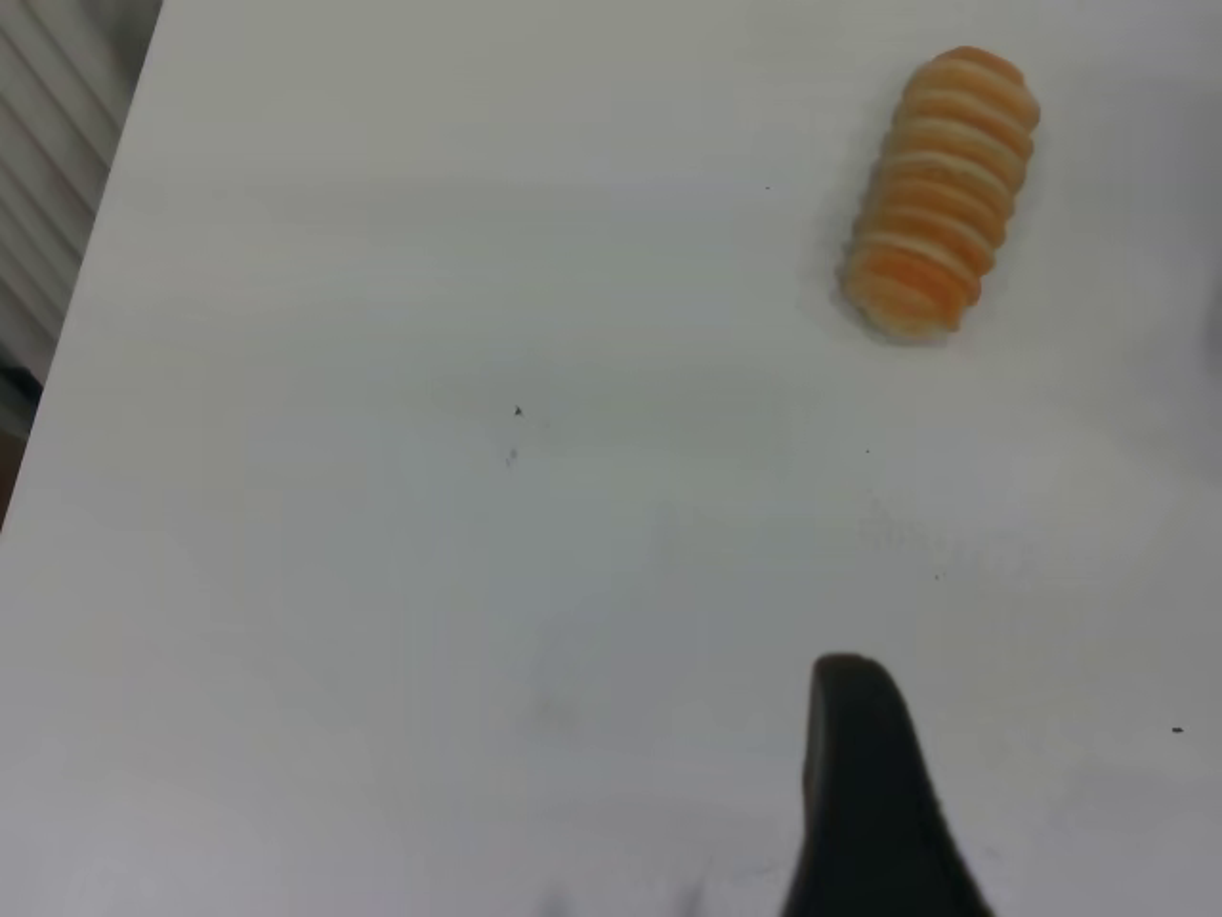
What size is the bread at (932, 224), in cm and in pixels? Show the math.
Actual span ≈ 13.9 cm
Endpoints: (893, 333), (993, 56)
Span in the image = √((993 − 893)² + (333 − 56)²) = 294 px
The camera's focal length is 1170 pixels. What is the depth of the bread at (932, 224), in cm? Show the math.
Distance = focal length × actual span / span in the image = 1170 × 13.9 / 294 = 55.3 cm
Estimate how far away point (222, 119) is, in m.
0.586
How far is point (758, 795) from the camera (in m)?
0.458
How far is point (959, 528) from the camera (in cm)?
49.8
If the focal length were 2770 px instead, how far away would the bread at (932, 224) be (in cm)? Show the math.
Distance = focal length × actual span / span in the image = 2770 × 13.9 / 294 = 131.0 cm
